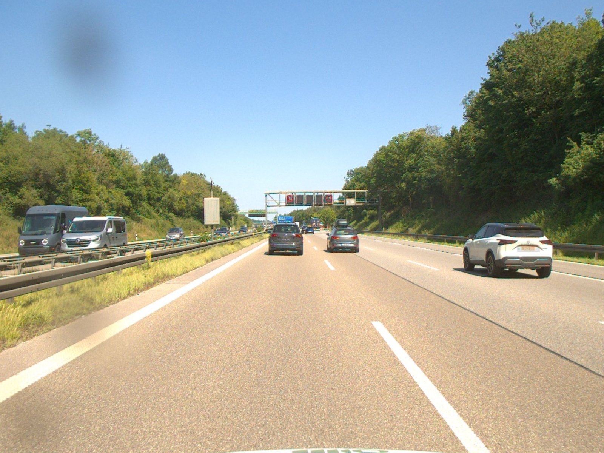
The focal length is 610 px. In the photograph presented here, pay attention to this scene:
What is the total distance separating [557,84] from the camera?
48.3 metres

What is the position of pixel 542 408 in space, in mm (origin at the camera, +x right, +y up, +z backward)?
(2048, -1473, -5176)

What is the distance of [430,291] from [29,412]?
1070cm

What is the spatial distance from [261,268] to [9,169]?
172 ft

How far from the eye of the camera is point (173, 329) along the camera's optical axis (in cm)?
910

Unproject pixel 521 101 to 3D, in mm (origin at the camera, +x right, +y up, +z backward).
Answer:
(18110, 9794, -49969)

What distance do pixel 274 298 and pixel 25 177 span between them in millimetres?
64007

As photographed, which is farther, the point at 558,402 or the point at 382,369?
the point at 382,369

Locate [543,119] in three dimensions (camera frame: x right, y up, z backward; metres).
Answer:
(19.40, 8.17, -48.74)

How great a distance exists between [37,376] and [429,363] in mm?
4139

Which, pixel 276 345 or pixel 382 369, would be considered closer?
pixel 382 369

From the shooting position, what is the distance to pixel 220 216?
40323 millimetres

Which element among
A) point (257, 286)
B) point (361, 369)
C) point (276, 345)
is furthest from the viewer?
point (257, 286)

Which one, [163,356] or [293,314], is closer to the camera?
[163,356]

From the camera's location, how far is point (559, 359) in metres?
7.07

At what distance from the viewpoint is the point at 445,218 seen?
74.2m

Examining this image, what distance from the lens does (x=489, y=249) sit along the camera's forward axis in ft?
62.6

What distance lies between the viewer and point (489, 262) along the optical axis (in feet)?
62.8

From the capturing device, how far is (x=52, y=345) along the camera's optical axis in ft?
25.6

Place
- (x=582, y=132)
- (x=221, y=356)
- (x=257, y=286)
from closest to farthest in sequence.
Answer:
(x=221, y=356) → (x=257, y=286) → (x=582, y=132)

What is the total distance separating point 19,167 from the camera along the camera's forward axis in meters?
65.5

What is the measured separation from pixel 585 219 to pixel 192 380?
122 ft

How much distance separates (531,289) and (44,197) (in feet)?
221
